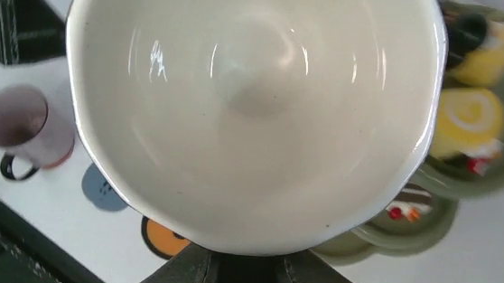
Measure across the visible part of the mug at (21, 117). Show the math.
Actual size ~ 11.8 cm
Endpoints: (6, 88), (47, 168)
Size in the image = sqrt((47 - 6)**2 + (168 - 88)**2) = 90 px
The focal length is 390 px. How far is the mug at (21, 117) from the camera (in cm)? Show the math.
Depth = focal length * actual size / size in the image = 390 * 11.8 / 90 = 51.1 cm
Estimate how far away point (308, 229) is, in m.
0.10
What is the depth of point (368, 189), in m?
0.09
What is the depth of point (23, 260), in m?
0.52
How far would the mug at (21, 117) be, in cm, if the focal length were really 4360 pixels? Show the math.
Depth = focal length * actual size / size in the image = 4360 * 11.8 / 90 = 571.6 cm
